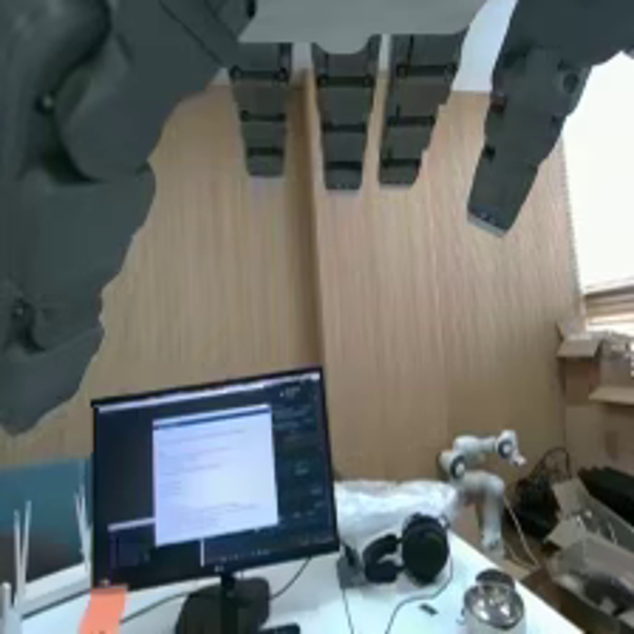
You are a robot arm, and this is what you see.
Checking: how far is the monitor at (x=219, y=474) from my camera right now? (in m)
0.892
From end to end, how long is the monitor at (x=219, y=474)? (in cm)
53.2
